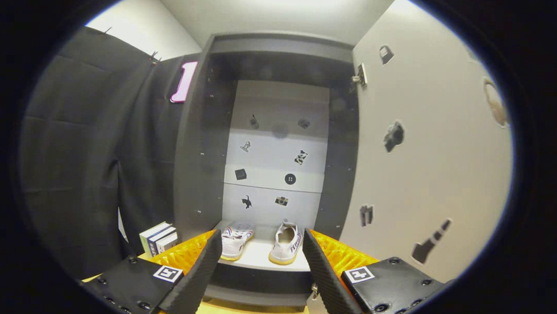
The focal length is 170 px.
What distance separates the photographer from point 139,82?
25.25 inches

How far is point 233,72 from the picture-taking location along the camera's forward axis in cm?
46.4

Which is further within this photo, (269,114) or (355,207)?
(269,114)

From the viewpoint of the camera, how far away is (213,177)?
0.451m

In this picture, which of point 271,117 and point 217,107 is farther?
point 271,117

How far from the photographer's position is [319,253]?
9.7 centimetres

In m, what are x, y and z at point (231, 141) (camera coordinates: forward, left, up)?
(0.558, 0.157, 0.060)

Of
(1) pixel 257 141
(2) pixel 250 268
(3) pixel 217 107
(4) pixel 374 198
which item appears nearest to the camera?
(4) pixel 374 198

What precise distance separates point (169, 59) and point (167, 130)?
1.801 feet

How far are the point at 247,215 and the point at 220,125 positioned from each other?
13.72 inches

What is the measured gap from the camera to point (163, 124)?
0.677 m

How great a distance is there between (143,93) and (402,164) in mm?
1130

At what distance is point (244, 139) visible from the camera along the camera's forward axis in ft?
1.839

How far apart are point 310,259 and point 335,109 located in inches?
19.40

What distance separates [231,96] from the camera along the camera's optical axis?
20.50 inches

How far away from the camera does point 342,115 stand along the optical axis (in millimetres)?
425

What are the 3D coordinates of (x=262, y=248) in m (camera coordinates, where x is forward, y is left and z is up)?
(0.389, 0.039, -0.277)
